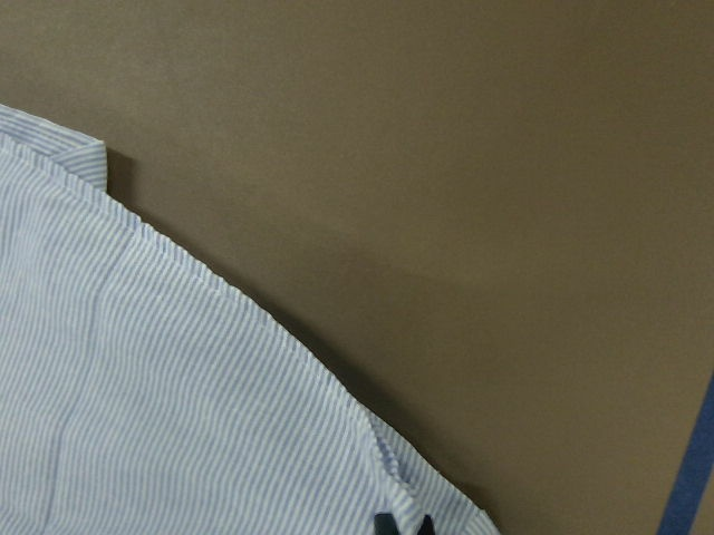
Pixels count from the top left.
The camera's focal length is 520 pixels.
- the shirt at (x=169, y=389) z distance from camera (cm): 19
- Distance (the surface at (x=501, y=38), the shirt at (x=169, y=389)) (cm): 18
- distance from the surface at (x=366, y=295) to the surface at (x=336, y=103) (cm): 7
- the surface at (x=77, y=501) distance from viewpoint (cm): 20
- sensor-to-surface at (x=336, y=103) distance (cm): 20
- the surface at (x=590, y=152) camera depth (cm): 18
